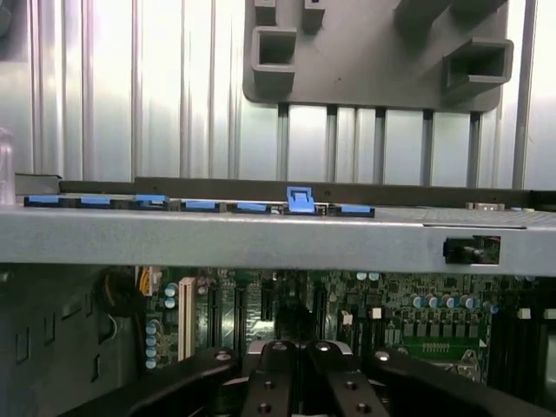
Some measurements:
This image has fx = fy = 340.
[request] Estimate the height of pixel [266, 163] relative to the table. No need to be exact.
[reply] Its height is 0 inches.
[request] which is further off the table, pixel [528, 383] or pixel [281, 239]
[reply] It's pixel [281, 239].
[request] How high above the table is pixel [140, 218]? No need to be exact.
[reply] Its height is 7 inches.
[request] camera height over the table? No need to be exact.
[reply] The camera is at 11 inches.
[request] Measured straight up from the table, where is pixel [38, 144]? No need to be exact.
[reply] It's 0 inches up.
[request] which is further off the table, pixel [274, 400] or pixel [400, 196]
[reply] It's pixel [274, 400].
